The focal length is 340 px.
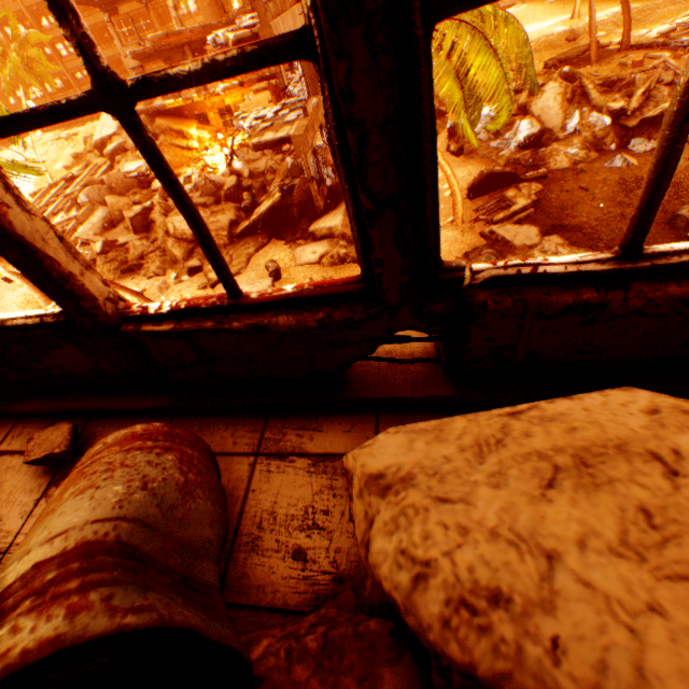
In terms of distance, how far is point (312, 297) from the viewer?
137cm

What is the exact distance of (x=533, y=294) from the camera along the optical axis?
119cm

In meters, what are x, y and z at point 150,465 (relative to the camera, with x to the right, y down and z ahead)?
(-0.57, 0.36, 1.02)

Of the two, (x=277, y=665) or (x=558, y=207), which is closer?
(x=277, y=665)

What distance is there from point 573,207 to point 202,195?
1682 centimetres

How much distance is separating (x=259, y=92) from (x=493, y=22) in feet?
54.0

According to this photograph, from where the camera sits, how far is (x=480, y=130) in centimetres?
1731

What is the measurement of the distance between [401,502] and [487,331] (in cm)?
75

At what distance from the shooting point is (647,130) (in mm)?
14680

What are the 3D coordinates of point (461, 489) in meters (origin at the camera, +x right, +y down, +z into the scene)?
(0.28, 0.35, 0.84)

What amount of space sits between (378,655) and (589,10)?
33.2 metres

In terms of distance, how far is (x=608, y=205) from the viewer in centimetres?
1327

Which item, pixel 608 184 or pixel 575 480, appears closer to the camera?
pixel 575 480

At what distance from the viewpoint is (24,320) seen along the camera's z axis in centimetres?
170

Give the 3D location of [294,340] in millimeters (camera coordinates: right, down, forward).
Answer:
(-212, -16, 1462)

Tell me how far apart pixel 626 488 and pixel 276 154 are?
979 inches

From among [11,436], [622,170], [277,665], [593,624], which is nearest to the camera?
[593,624]

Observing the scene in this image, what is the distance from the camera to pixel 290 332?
1.43 meters

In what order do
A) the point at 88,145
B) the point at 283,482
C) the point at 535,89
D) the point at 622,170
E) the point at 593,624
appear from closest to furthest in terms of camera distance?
the point at 593,624, the point at 283,482, the point at 535,89, the point at 622,170, the point at 88,145

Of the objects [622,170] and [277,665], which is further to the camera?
[622,170]

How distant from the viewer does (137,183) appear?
2366 centimetres

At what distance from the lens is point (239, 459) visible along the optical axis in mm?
1607

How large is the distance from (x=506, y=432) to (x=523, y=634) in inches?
18.2
